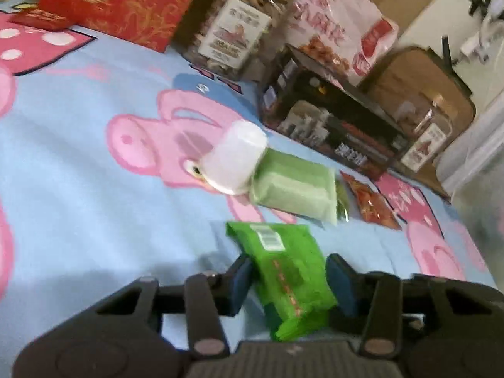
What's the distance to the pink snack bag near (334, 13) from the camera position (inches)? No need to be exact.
around 15 in
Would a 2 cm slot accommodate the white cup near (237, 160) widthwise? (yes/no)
no
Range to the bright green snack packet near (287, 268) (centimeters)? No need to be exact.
around 16 cm
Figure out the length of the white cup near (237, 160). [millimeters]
around 53 mm
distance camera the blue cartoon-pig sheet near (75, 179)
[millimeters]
around 125 mm
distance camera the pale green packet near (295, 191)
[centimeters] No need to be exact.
around 22 cm
